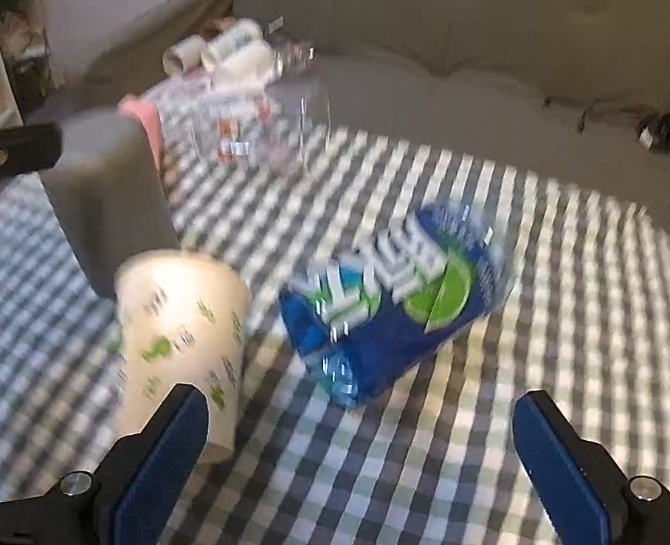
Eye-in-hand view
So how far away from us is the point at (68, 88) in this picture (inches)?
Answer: That's 30.8 inches.
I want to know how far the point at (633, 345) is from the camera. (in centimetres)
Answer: I'd estimate 24.2 centimetres.
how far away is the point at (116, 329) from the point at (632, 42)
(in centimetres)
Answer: approx 107.4 centimetres
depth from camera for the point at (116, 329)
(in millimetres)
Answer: Roughly 252 millimetres.
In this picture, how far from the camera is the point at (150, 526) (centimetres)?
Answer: I'd say 7.3 centimetres.
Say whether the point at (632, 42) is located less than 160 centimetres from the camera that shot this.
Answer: Yes
